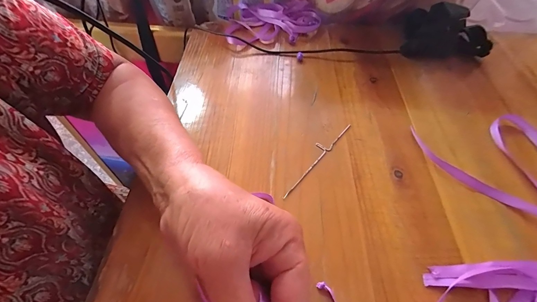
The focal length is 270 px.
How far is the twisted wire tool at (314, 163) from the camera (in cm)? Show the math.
Edge pixels: (350, 125), (283, 196)
True size across the view ~ 10.5 cm
Apparent size = sqrt((350 - 283)**2 + (196 - 125)**2) = 98 px
Distance = focal length * true size / apparent size = 270 * 10.5 / 98 = 28.9 cm
